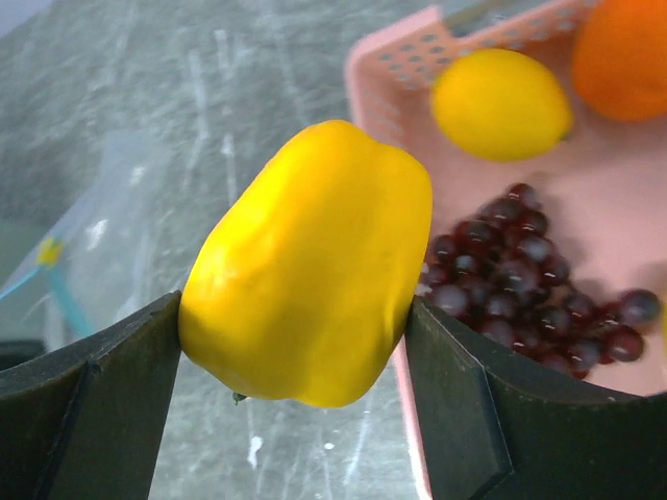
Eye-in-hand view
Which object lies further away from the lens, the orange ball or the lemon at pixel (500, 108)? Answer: The lemon
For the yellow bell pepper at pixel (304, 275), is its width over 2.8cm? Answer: Yes
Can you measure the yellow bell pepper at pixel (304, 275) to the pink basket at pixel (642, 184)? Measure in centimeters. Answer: 26.0cm
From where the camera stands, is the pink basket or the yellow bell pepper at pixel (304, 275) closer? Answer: The yellow bell pepper
